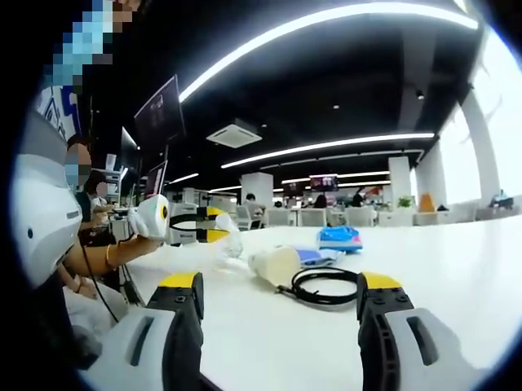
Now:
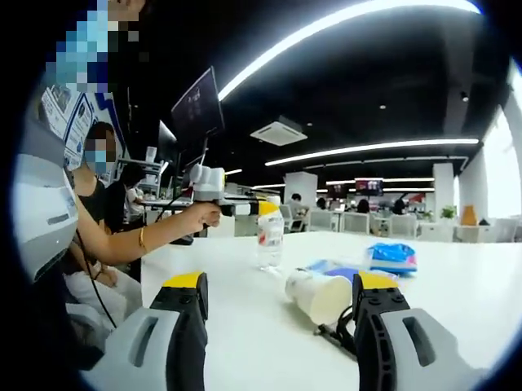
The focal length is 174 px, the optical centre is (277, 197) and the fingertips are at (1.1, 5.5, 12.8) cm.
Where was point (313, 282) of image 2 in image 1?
[268, 252]
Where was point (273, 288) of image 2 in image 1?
[241, 272]
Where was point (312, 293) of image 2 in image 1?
[268, 260]
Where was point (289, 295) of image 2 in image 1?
[252, 270]
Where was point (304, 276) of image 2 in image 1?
[261, 251]
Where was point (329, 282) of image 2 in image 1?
[278, 250]
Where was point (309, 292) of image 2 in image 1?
[263, 259]
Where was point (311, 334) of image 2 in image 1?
[273, 293]
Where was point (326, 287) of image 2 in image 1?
[277, 254]
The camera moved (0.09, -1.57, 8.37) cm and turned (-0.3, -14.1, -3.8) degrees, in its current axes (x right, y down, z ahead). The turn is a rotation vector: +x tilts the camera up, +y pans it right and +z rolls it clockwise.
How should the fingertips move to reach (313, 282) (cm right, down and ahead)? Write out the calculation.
Same point in image 1: (268, 252)
Lens distortion: too large to triangulate
Depth ≈ 20.4 cm
Right of the camera ≈ 4.7 cm
Down from the camera ≈ 11.0 cm
Offset = (right, down, depth) - fingertips = (4.7, 11.0, 20.4) - (1.1, 5.5, 12.8) = (3.6, 5.5, 7.6) cm
Between the fingers? no
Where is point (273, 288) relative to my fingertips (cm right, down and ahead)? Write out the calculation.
Same point in image 1: (241, 272)
Lens distortion: too large to triangulate
Depth ≈ 29.9 cm
Right of the camera ≈ -0.8 cm
Down from the camera ≈ 17.4 cm
Offset = (right, down, depth) - fingertips = (-0.8, 17.4, 29.9) - (1.1, 5.5, 12.8) = (-1.9, 11.9, 17.1) cm
Between the fingers? no
